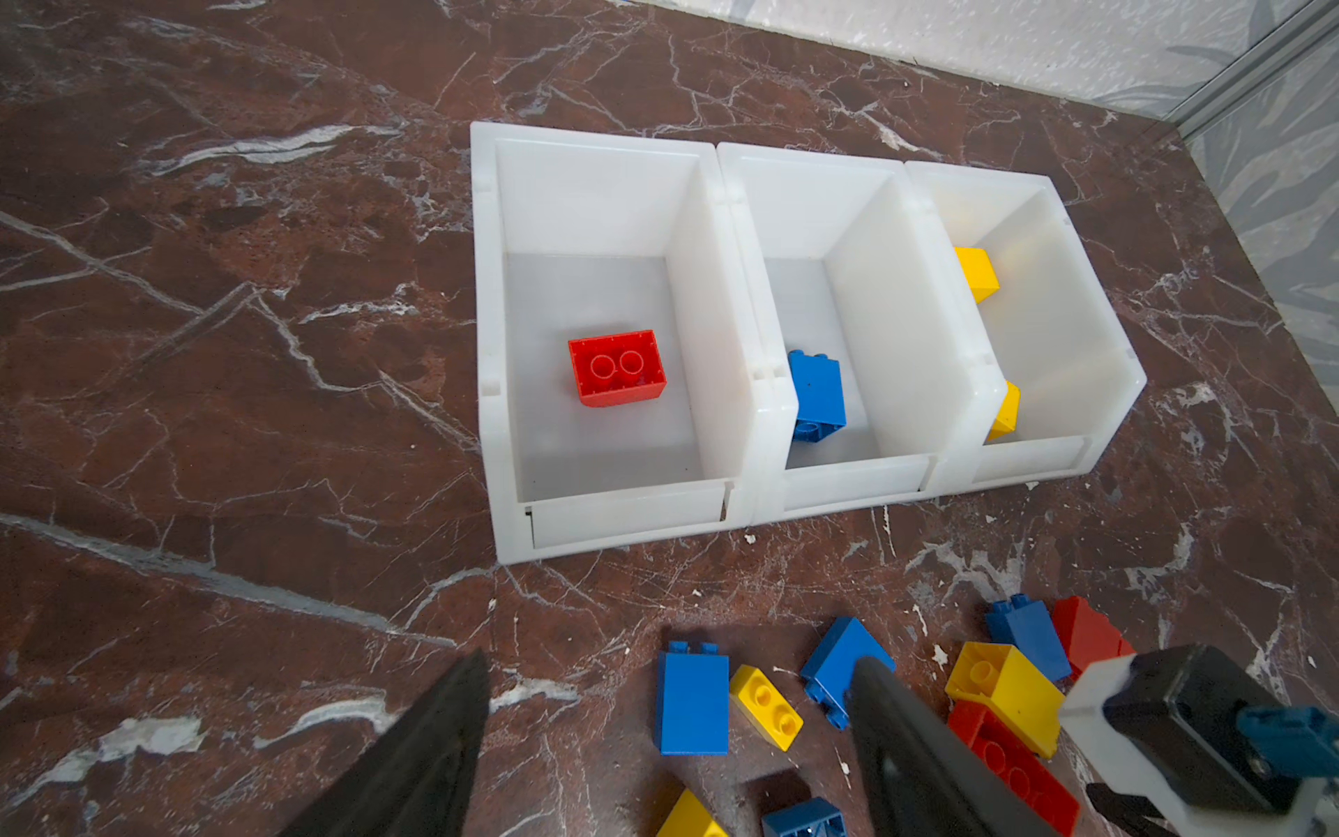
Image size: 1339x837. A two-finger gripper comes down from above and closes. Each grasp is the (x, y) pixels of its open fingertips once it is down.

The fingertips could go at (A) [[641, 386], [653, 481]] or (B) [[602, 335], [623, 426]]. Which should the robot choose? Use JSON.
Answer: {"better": "B", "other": "finger_hits_object"}

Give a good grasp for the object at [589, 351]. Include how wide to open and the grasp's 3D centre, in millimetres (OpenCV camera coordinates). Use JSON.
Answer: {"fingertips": [[619, 329], [638, 430]], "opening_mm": 60, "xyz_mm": [-21, -21, 270]}

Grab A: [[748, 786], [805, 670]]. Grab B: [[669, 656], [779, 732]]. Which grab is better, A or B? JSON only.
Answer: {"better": "A", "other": "too_narrow"}

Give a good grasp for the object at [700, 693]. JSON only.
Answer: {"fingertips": [[724, 778], [725, 619]]}

